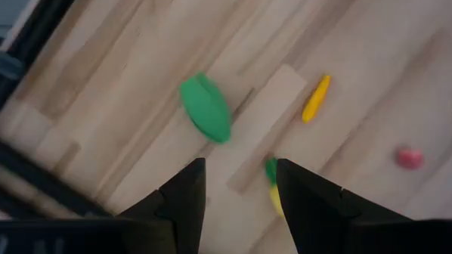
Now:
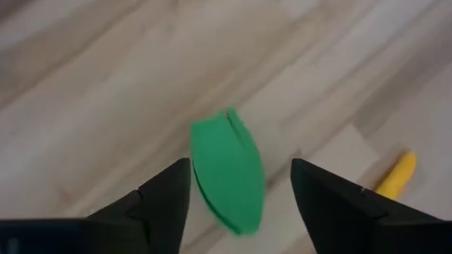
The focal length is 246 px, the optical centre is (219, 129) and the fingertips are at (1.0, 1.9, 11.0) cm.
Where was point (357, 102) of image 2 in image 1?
[287, 48]
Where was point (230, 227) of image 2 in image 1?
[216, 140]
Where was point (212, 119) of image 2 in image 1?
[191, 82]
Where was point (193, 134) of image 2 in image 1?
[183, 93]
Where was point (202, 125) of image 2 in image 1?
[187, 87]
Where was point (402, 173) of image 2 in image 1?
[320, 90]
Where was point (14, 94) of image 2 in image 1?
[79, 88]
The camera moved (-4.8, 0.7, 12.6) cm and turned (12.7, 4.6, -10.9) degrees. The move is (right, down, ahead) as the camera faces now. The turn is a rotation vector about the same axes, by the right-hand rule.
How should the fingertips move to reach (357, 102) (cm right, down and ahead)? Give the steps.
In image 1: (287, 48)
Lens distortion: small
Without the rotation = (287, 48) rotated by (-12.7, -4.6, 10.9) degrees = (272, 117)
Disparity in x = 272 - 357 = -85 px
Pixels from centre = 272 - 219 = 53 px
Depth = (focal length * move right - pixels from centre * move ahead) / disparity = (246 * (-4.8) - 53 * 12.6) / (-85) = (-1180.8 - 667.8) / (-85) = -1848.6 / (-85) = 21.7 cm
Right of the camera ≈ 12.3 cm
Down from the camera ≈ -2.4 cm
From the fingertips = (right, down, depth) - fingertips = (12.3, -2.4, 21.7) - (1.0, 1.9, 11.0) = (11.3, -4.3, 10.7) cm
Between the fingers? no
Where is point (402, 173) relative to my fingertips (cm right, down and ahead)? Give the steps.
In image 1: (320, 90)
Lens distortion: small
Without the rotation = (320, 90) rotated by (-12.7, -4.6, 10.9) degrees = (298, 162)
Disparity in x = 298 - 402 = -104 px
Pixels from centre = 298 - 219 = 79 px
Depth = (focal length * move right - pixels from centre * move ahead) / disparity = (246 * (-4.8) - 79 * 12.6) / (-104) = (-1180.8 - 995.4) / (-104) = -2176.2 / (-104) = 20.9 cm
Right of the camera ≈ 15.8 cm
Down from the camera ≈ 3.9 cm
From the fingertips = (right, down, depth) - fingertips = (15.8, 3.9, 20.9) - (1.0, 1.9, 11.0) = (14.8, 2.0, 9.9) cm
Between the fingers? no
